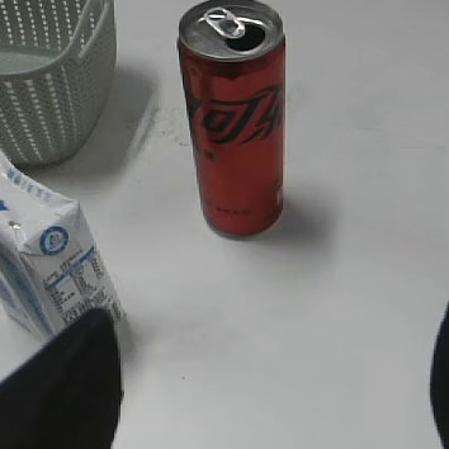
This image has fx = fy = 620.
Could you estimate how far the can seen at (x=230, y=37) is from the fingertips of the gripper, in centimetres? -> roughly 21.8 cm
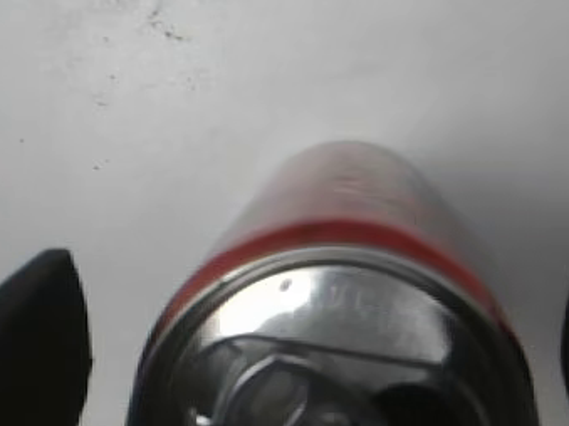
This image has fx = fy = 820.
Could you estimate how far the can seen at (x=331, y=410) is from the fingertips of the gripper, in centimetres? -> roughly 1.7 cm
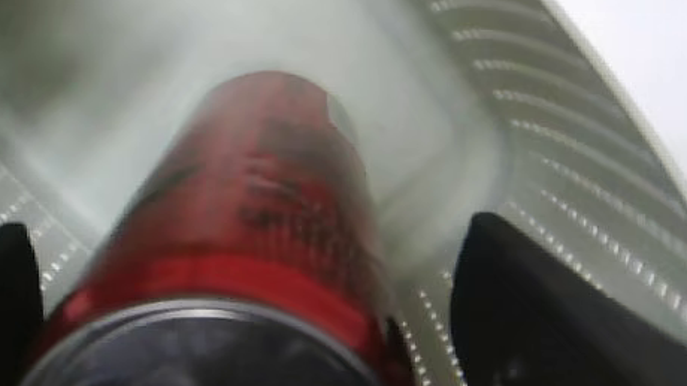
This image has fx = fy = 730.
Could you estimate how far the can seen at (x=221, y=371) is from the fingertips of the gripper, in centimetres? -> roughly 3.7 cm
